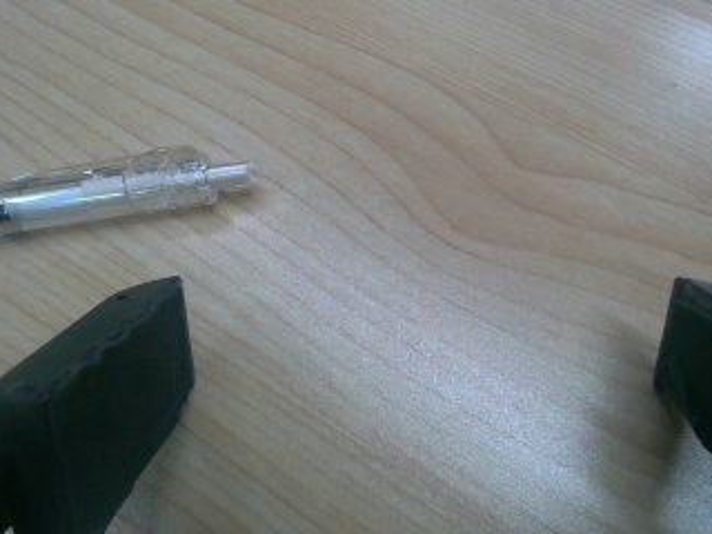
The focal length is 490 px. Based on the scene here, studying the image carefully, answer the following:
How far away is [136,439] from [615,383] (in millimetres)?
87

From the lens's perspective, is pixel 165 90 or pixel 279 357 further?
pixel 165 90

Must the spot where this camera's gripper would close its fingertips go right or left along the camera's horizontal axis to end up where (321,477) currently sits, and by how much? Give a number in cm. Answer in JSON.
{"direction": "left", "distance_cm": 2.1}

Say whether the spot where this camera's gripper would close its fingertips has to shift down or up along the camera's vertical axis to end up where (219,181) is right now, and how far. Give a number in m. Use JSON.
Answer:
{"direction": "up", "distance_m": 0.026}

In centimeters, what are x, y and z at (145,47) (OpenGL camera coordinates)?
(-6.2, 6.5, -14.5)

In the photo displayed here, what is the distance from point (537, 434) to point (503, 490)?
1.2cm

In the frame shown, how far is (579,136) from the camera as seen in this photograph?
0.122 metres

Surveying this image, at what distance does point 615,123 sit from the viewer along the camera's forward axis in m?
0.124

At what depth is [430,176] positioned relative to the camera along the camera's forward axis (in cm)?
11.9

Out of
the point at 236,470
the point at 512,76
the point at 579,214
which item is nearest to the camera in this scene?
the point at 236,470

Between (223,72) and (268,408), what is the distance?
0.314 feet

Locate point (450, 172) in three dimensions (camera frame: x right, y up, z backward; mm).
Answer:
(24, 24, -119)

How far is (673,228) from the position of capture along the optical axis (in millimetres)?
109

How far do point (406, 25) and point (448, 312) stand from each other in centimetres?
9.2

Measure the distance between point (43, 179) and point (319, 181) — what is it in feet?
0.208

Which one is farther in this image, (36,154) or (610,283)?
(36,154)

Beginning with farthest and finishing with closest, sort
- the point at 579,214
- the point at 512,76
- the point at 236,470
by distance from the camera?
1. the point at 512,76
2. the point at 579,214
3. the point at 236,470

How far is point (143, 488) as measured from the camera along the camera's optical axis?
9.1 cm

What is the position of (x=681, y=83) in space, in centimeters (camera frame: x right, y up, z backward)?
(9.1, 5.1, -12.9)

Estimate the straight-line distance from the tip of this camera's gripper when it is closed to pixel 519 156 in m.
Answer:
0.045

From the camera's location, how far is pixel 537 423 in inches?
3.63

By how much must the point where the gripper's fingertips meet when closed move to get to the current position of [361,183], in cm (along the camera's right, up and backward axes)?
(-1.3, 2.7, -0.7)

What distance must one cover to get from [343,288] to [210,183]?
3.9cm

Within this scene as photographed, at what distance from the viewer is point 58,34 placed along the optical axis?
14.9cm

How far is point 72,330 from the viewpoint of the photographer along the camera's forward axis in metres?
0.067

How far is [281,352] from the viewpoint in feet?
0.333

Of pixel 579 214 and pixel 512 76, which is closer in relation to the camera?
pixel 579 214
